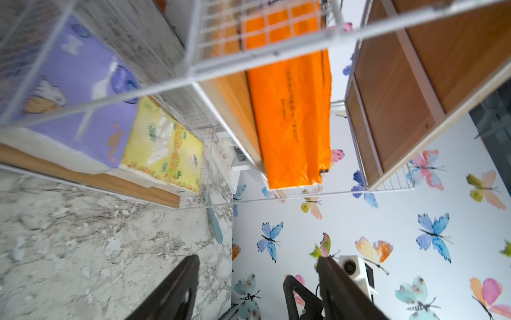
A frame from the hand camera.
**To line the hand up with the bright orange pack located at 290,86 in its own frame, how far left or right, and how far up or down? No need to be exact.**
right 3 centimeters, up 7 centimeters

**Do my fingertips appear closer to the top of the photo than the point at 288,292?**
yes

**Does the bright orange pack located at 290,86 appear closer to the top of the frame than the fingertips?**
yes

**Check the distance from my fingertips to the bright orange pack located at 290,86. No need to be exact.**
15 centimeters

